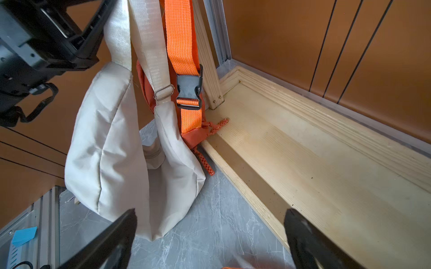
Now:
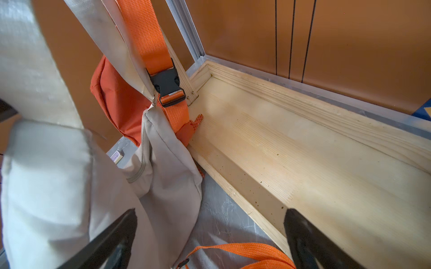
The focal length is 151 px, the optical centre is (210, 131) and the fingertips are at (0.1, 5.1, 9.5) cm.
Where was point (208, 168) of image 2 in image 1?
[234, 177]
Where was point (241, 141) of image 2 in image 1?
[270, 156]
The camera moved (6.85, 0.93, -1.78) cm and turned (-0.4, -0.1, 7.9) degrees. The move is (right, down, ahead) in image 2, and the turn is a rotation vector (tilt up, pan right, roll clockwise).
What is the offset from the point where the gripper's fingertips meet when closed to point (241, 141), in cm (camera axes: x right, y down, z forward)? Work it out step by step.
In image 1: (270, 156)
Lens distortion: small
Without the rotation = (270, 156) rotated by (0.4, 0.1, -7.9) degrees = (273, 146)
Disparity in x = 273 - 241 = 32 px
Pixels from centre = 273 - 210 = 63 px
Depth = (focal length * move right - pixels from centre * move ahead) / disparity = (151 * 6.85 - 63 * (-1.78)) / 32 = (1034.35 - (-112.14)) / 32 = 1146.49 / 32 = 35.8 cm
Right of the camera: about 7.3 cm
Down from the camera: about 2.2 cm
From the fingertips = (right, down, depth) - fingertips = (7.3, 2.2, 35.8) - (0.1, 5.1, 9.5) = (7.2, -2.9, 26.3) cm
If I closed now, would that point be between the fingertips? no
